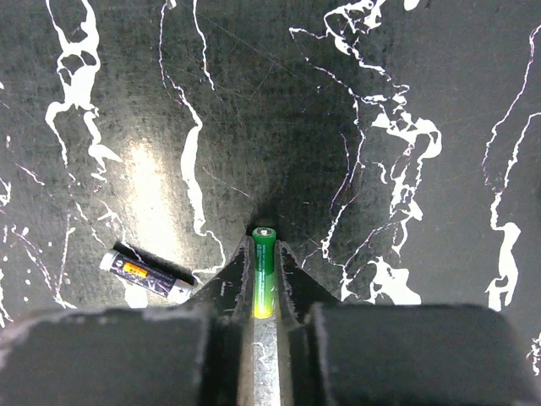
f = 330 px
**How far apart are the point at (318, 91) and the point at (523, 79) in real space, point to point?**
That's roughly 0.080 meters.

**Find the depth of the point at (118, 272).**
0.147 meters.

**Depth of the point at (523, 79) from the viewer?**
0.127 meters.

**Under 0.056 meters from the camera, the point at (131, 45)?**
No

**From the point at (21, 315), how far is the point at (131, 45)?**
Around 0.144 meters.

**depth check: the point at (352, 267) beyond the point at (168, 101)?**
Yes

